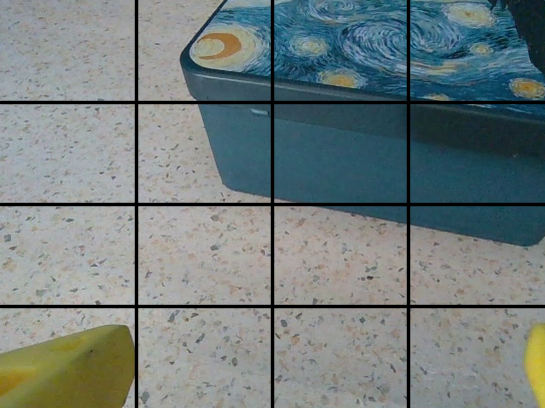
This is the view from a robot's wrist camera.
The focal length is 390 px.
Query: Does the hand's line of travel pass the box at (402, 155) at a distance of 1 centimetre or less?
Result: no
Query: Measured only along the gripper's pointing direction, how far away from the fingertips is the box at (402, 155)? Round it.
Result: 8 centimetres
